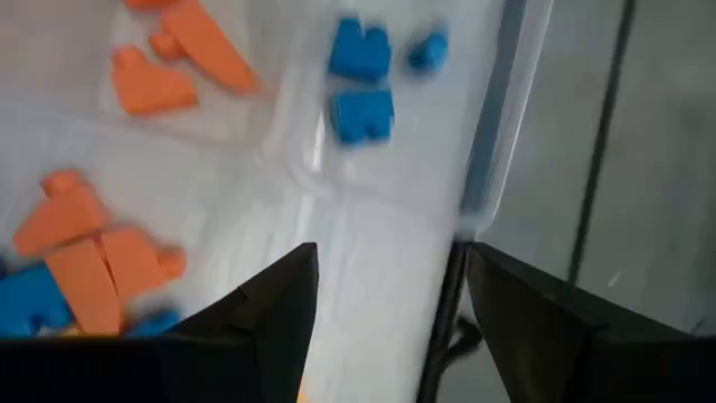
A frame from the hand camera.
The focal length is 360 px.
Does a band rising from the image's bottom edge touch the curved orange block at (71, 214) before it touches the blue block at (359, 63)? Answer: Yes.
If you stood in front of the camera facing into its lens, which hand would be on the side of the curved orange block at (71, 214): right or left? Answer: Right.
